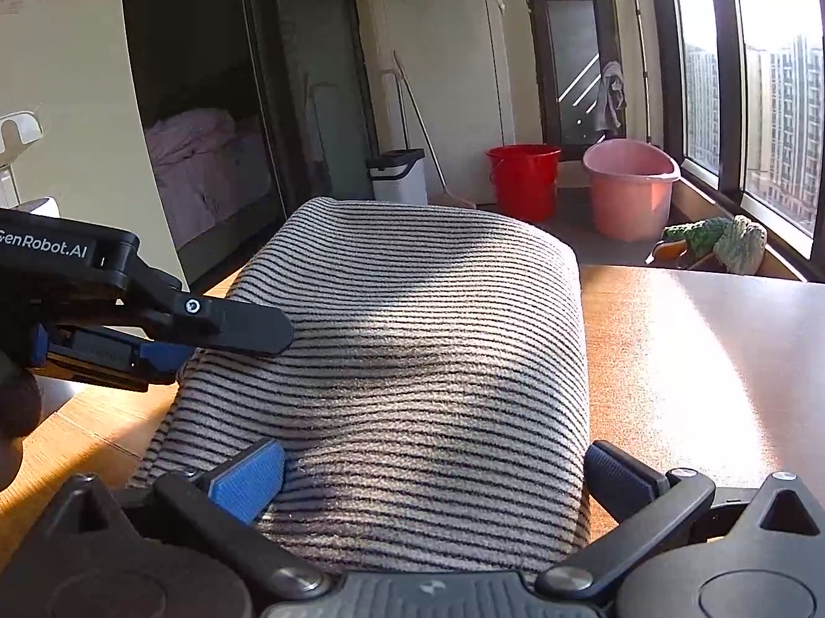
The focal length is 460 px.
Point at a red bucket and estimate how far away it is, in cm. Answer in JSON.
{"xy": [523, 179], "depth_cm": 195.4}
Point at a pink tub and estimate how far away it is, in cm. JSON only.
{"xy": [632, 195], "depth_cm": 164.3}
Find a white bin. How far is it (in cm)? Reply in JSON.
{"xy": [399, 175], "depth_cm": 178.1}
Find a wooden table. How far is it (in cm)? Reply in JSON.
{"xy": [767, 380], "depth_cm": 20.2}
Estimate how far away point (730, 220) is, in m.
1.319
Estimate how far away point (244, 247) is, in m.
2.093
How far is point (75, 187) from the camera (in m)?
0.548
